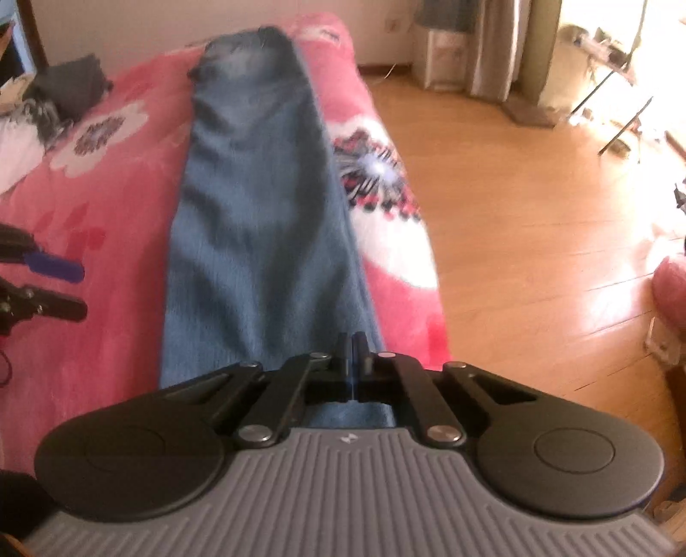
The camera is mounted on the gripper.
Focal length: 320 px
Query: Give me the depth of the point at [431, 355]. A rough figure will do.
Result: 198 mm
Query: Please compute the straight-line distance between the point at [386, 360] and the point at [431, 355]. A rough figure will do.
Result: 114 mm
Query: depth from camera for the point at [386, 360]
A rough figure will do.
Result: 96 mm
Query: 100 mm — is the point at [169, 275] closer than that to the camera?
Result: Nope
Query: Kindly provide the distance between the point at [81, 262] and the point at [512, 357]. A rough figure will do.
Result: 840 mm
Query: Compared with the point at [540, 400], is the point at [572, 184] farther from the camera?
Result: Yep
